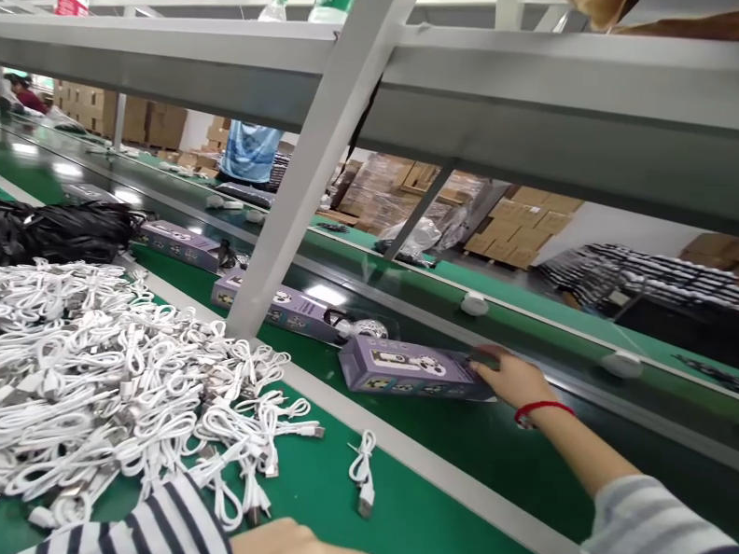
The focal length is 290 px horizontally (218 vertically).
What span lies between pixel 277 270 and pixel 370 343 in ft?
0.678

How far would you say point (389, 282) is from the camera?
120.7cm

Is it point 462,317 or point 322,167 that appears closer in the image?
point 322,167

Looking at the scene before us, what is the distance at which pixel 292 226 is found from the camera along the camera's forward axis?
31.2cm

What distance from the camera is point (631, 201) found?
2.824 feet

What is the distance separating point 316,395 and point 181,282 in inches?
17.76

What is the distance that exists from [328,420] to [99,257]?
1.649ft

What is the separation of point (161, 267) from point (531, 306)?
122.0 cm

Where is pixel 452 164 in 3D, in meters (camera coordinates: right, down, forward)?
(0.254, -0.482, 0.989)

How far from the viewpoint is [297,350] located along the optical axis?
0.517 m

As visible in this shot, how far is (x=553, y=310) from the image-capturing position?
4.192 feet

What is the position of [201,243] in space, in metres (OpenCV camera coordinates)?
(-0.361, -0.095, 0.568)

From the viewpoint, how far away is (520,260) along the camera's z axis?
222.70 inches

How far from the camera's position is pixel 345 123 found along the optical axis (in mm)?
266

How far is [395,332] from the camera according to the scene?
543 mm

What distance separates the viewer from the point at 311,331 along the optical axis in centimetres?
48.9

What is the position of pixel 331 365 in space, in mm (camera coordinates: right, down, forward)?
(-71, 203, 528)

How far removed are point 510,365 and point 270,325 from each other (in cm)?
34.7

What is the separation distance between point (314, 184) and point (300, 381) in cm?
33.1
